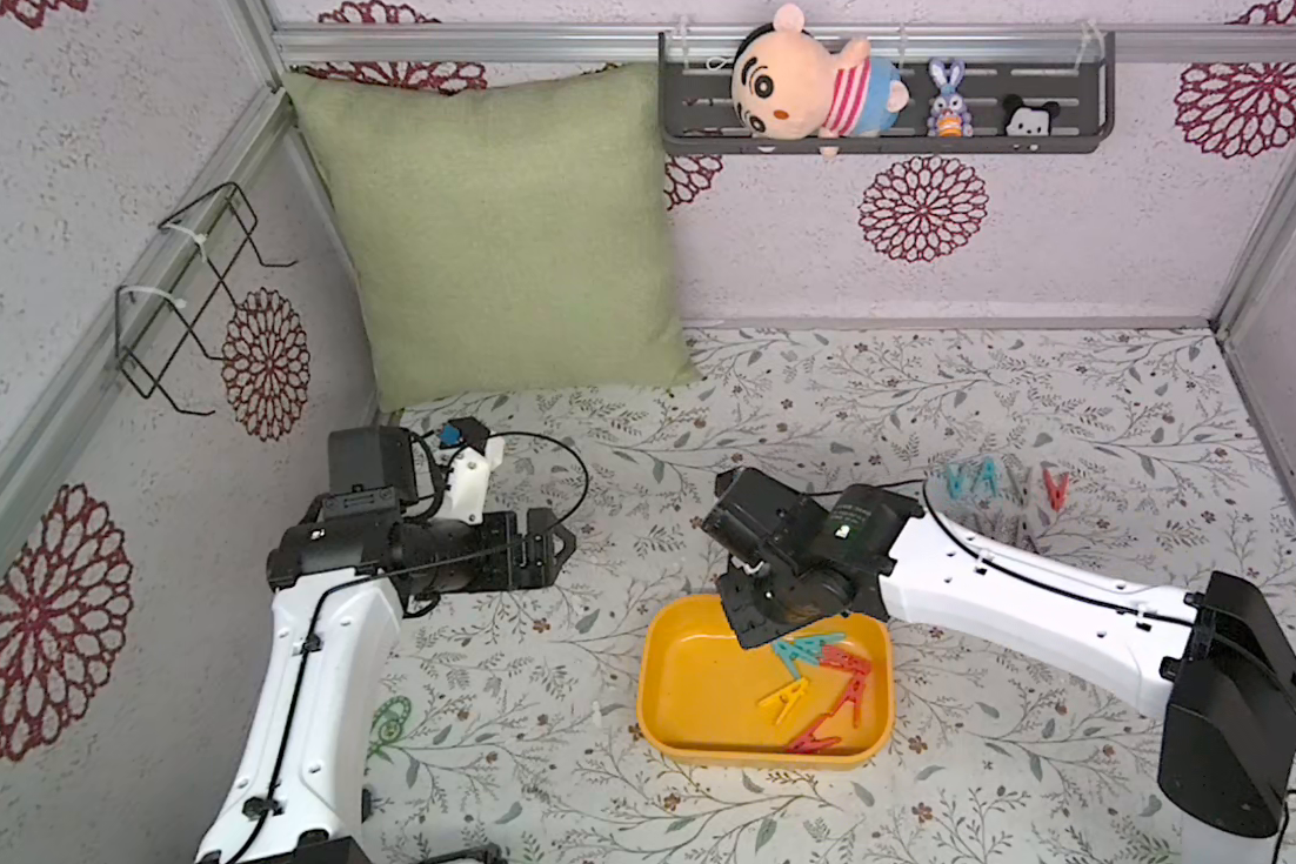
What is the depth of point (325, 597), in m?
0.523
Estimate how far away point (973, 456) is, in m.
1.102
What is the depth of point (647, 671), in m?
0.850
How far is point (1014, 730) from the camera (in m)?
0.883
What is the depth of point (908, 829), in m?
0.822
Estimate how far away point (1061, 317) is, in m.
1.285
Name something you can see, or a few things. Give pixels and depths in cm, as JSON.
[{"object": "green cushion", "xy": [560, 194], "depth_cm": 96.7}]
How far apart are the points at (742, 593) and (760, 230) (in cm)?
59.6
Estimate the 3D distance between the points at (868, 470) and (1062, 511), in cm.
23.7
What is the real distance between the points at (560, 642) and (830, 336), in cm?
55.5
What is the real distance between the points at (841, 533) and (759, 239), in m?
0.682
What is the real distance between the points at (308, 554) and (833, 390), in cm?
73.3
